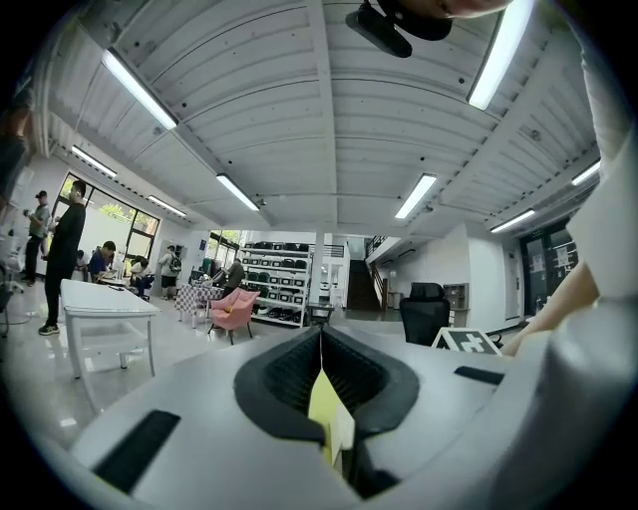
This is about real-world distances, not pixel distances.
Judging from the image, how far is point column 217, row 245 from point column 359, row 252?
5.15 m
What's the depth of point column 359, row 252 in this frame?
5.38 m
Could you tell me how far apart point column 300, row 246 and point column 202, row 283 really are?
2.21 m
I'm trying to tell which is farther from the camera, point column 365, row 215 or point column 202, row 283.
point column 365, row 215
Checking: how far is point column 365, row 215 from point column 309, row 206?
1.31 m
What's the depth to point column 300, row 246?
3.55 m
